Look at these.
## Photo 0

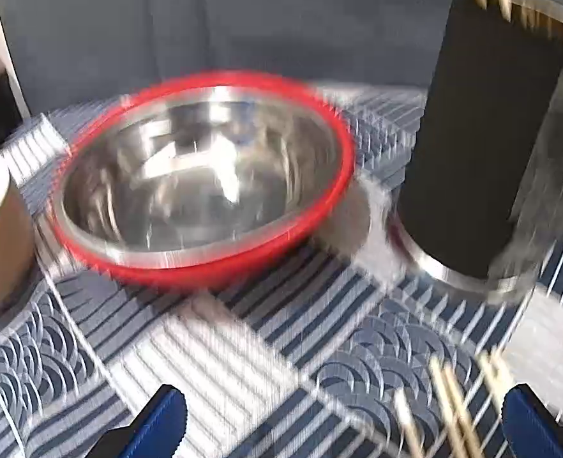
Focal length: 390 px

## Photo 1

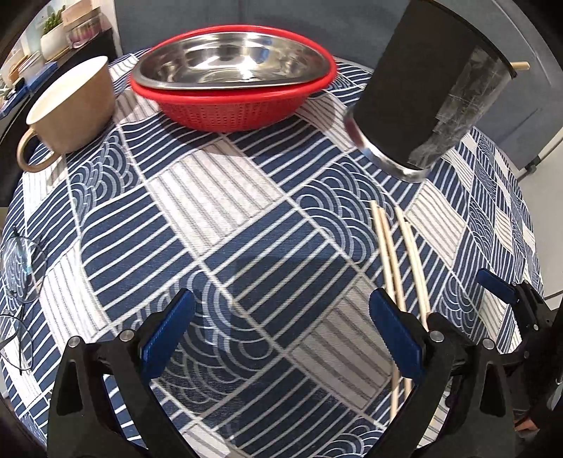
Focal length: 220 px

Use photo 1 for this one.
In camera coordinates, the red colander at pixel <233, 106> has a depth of 4.5 inches.
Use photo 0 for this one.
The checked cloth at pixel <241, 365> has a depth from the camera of 7.5 inches.
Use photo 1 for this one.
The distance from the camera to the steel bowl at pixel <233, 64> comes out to 6.8 inches.
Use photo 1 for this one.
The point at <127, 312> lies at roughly 4.0 inches from the camera.
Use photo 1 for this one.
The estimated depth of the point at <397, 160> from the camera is 6.8 inches.
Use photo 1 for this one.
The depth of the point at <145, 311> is 4.2 inches.
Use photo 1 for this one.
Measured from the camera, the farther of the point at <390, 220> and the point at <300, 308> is the point at <390, 220>.
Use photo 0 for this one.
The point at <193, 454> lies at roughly 6.3 inches from the camera.
